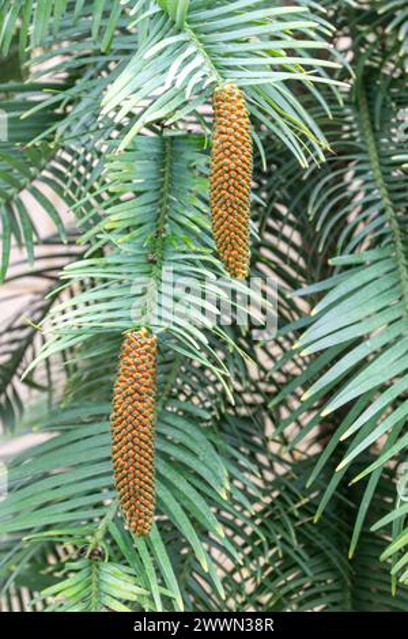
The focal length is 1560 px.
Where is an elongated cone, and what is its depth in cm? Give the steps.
Location: (136, 430)
Edge pixels: (136, 332), (136, 533)
Span in pixels = 533 − 332 = 201 px
Physical span ≈ 9.8 cm
Distance from the camera = focal length × physical span / span in pixels = 1560 × 9.8 / 201 = 76.1 cm
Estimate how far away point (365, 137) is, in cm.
106.8
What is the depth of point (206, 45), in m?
0.779
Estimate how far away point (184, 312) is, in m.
0.779
